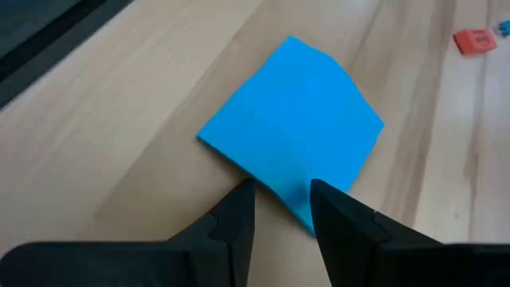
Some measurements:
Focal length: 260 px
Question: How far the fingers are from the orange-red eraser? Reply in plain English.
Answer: Straight-line range from the fingertips to the orange-red eraser: 23.6 centimetres.

